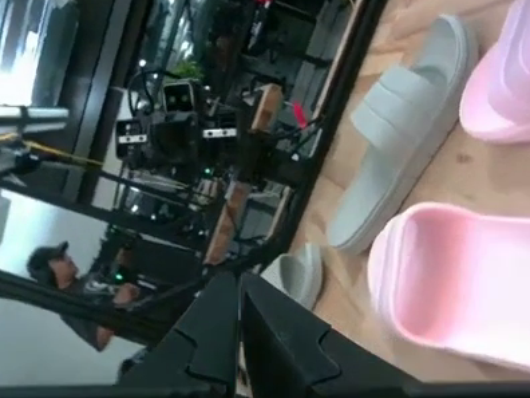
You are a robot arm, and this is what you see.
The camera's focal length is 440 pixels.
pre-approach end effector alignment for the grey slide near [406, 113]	0.170 m to the right and 0.004 m up
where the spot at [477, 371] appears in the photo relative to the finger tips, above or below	below
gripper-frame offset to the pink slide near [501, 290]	0.180 m to the right, 0.088 m down and 0.150 m forward
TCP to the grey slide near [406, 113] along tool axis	0.306 m
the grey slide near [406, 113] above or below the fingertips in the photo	above
